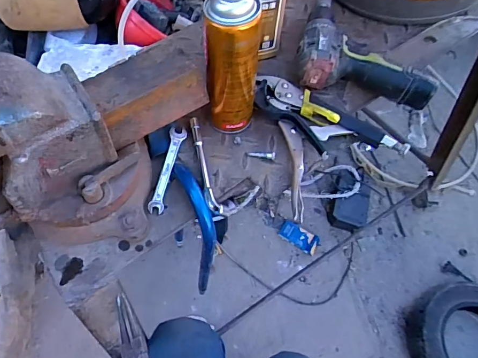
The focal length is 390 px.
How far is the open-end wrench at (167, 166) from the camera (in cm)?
48.9
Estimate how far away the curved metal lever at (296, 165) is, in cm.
48.0
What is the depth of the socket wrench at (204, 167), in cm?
49.7
